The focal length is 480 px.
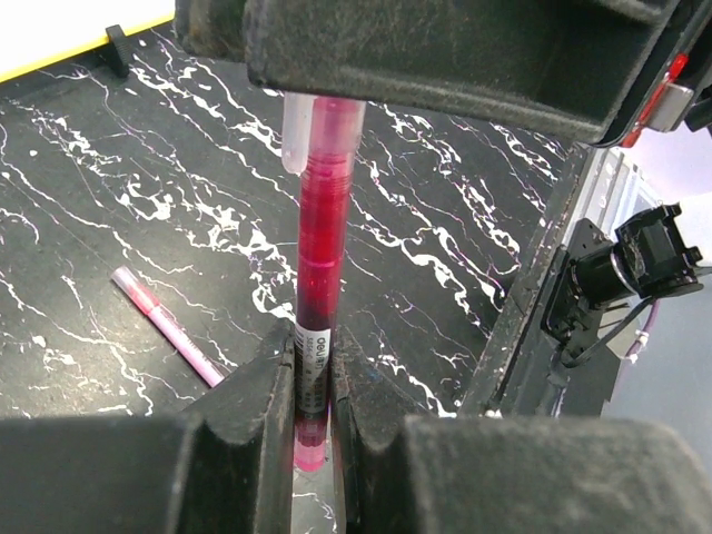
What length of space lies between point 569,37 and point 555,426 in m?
0.09

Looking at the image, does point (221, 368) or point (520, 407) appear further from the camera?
point (520, 407)

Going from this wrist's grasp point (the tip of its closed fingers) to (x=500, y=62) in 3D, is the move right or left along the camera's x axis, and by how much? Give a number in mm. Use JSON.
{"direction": "right", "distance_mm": 39}

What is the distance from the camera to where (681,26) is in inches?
3.71

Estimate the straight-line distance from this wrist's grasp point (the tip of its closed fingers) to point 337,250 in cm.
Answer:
4.7

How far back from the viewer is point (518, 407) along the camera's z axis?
19.36 inches

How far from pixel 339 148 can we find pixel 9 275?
0.32m

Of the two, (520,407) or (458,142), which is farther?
(458,142)

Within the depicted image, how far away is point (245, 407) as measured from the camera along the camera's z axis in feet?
0.26

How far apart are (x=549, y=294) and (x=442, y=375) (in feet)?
0.66

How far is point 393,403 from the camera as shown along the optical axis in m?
0.08

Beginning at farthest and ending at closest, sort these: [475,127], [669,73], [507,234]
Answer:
[475,127]
[507,234]
[669,73]

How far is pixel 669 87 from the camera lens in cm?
10.5

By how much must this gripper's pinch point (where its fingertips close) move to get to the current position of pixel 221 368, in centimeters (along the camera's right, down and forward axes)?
(-8.9, 5.8, 21.0)

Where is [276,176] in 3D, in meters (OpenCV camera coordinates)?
(-0.075, -0.085, 0.449)

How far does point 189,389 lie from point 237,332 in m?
0.06

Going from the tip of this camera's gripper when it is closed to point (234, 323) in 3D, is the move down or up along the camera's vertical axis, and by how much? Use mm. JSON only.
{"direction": "down", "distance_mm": 25}

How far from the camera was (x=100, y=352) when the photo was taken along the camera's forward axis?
1.051ft

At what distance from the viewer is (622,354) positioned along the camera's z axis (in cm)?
59.8

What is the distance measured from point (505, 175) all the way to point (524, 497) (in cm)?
63.0

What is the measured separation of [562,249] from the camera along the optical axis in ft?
2.04

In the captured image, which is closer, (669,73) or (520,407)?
(669,73)

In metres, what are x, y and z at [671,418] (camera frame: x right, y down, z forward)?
(0.378, 0.183, 0.600)

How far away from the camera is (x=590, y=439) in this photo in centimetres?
3.4

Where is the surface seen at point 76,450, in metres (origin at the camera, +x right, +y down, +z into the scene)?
(-0.019, 0.012, 0.031)

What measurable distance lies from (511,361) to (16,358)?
442 millimetres

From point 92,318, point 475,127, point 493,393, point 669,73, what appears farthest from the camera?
point 475,127
